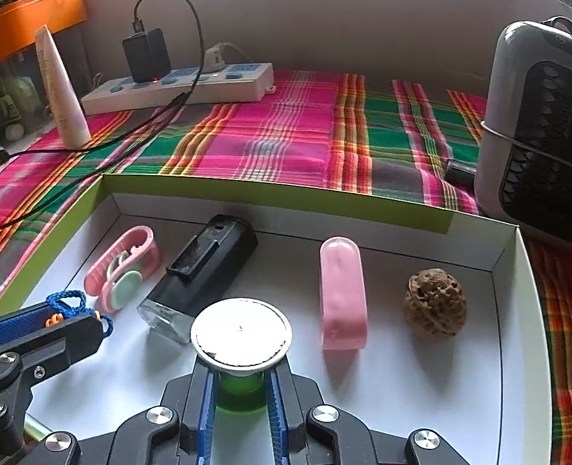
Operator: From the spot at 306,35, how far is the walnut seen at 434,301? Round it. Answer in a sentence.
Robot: The spot at 306,35 and the walnut seen at 434,301 are 0.44 m apart.
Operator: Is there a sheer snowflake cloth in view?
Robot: no
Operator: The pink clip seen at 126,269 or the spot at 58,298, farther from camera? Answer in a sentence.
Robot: Comparing the spot at 58,298 and the pink clip seen at 126,269, the more distant object is the pink clip seen at 126,269.
